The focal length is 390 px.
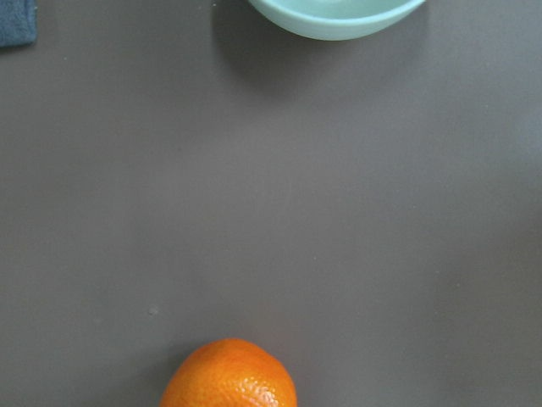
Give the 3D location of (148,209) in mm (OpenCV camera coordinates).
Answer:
(-77, 4, 246)

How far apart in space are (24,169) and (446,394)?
0.971ft

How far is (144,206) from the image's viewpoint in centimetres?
24.6

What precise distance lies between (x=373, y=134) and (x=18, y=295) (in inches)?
9.61

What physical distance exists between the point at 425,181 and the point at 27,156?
25.2 centimetres

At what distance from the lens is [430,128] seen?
0.242m

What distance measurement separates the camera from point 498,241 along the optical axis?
0.237 meters

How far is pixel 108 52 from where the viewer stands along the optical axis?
25.2 centimetres

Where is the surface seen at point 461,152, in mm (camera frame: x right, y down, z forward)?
(116, -31, 241)

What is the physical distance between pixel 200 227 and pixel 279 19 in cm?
12.7

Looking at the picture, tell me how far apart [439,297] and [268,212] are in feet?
0.377

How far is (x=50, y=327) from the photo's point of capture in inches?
9.60

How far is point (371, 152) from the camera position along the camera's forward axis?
0.796ft

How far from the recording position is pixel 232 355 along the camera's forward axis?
0.668 ft

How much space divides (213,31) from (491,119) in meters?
0.182

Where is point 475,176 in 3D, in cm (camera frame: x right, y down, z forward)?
(12.4, -1.6, 23.9)

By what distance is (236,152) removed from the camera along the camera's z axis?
246mm

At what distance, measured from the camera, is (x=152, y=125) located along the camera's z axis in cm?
24.9
